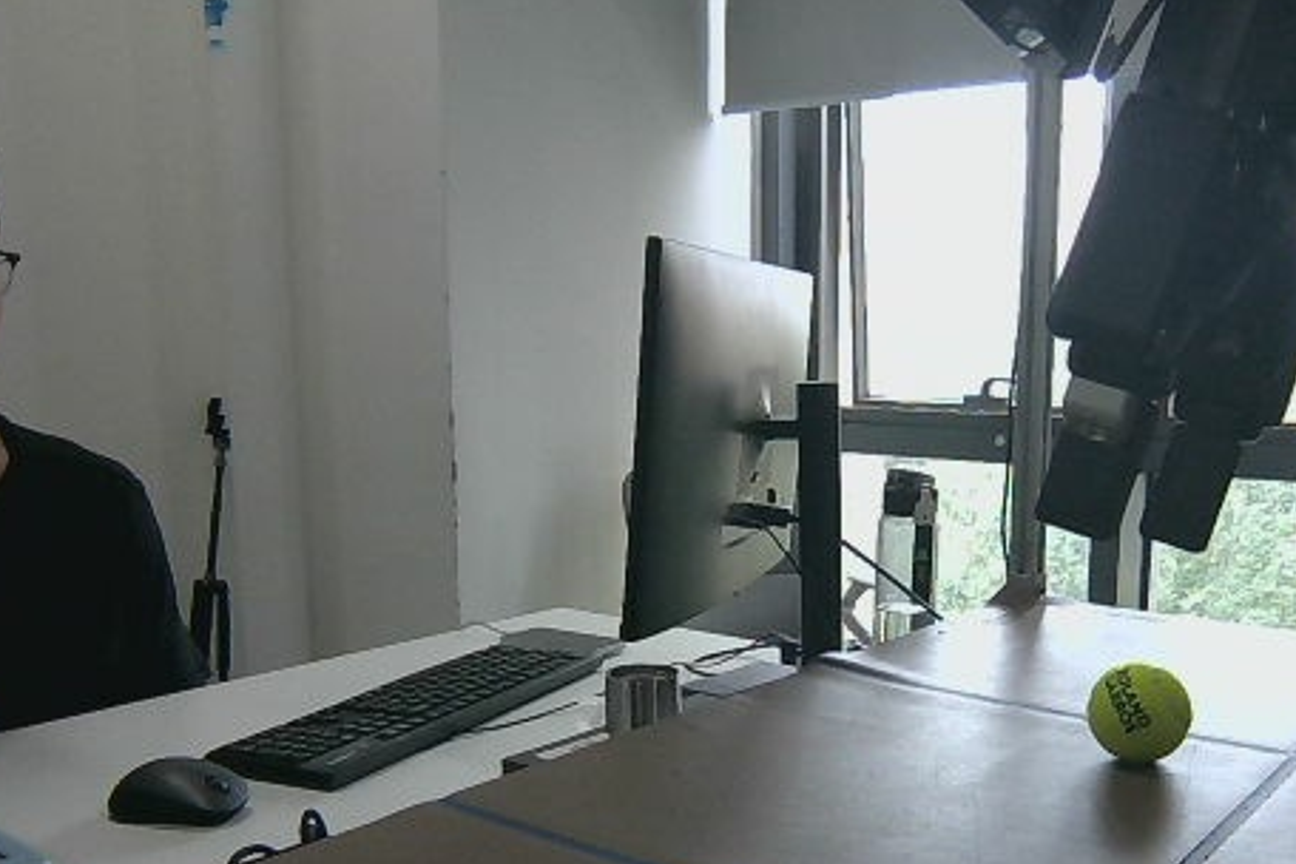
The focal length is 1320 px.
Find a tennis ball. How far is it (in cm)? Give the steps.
Pixel: (1138, 700)
Edges: (1103, 675), (1175, 748)
Size in pixels = √((1175 - 1103)² + (748 - 675)²) = 103 px
Actual size ≈ 6.6 cm
Distance from the camera = focal length · actual size / size in pixels = 1320 · 6.6 / 103 = 84.6 cm
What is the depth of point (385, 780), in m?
1.13
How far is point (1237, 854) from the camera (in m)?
0.73
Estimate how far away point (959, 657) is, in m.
1.18
